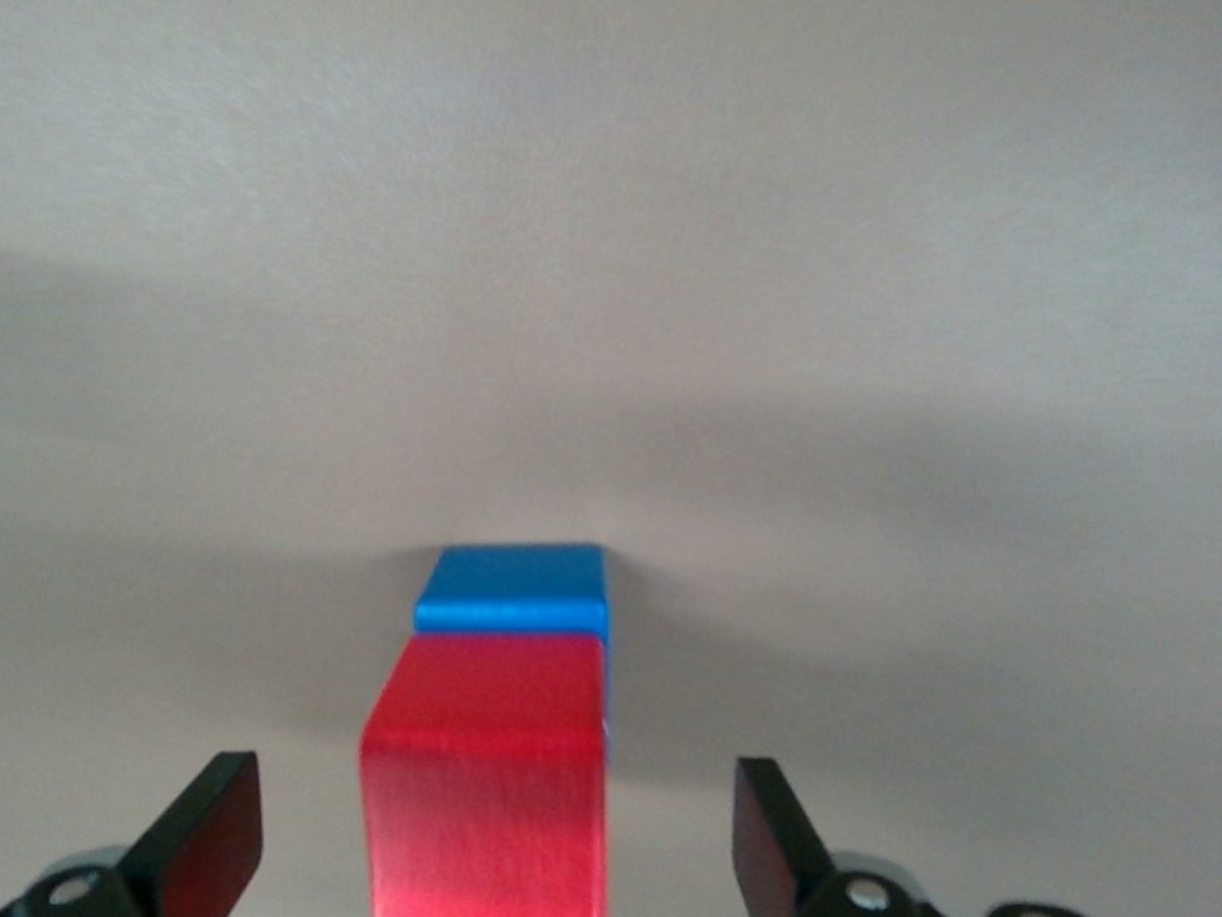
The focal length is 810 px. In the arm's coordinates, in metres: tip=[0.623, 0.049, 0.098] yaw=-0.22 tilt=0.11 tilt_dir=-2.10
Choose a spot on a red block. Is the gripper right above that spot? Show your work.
Red block: at (481, 750)
Going straight down, the gripper lands at: (505, 778)
Offset right in the picture ≈ -0.003 m
Offset up in the picture ≈ 0.011 m
Picture right, in the arm's axes = (cos(yaw), sin(yaw)) = (cos(-0.22), sin(-0.22)) = (0.976, -0.218)
Picture up, in the arm's axes = (-sin(yaw), cos(yaw)) = (0.218, 0.976)
Move = offset right × picture right + offset up × picture up = -0.003 × (0.976, -0.218) + 0.011 × (0.218, 0.976) = (-0.001, 0.011) m
Goal = tip + move = (0.623, 0.049) + (-0.001, 0.011) = (0.622, 0.060) m
Length of the move = √((-0.001)² + 0.011²) = 0.011 m
Lined up (within 0.02 m)? 0.011 < 0.02, so yes
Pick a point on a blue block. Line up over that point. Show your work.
Blue block: at (508, 585)
Going straight down, the gripper lands at: (505, 778)
Offset right in the picture ≈ -0.004 m
Offset up in the picture ≈ 0.020 m
Picture right, in the arm's axes = (cos(yaw), sin(yaw)) = (cos(-0.22), sin(-0.22)) = (0.976, -0.218)
Picture up, in the arm's axes = (-sin(yaw), cos(yaw)) = (0.218, 0.976)
Move = offset right × picture right + offset up × picture up = -0.004 × (0.976, -0.218) + 0.020 × (0.218, 0.976) = (0.000, 0.020) m
Goal = tip + move = (0.623, 0.049) + (0.000, 0.020) = (0.623, 0.069) m
Length of the move = √(0.000² + 0.020²) = 0.02000 m
Lined up before moving (within 0.02 m)? 0.02000 ≥ 0.02, so no
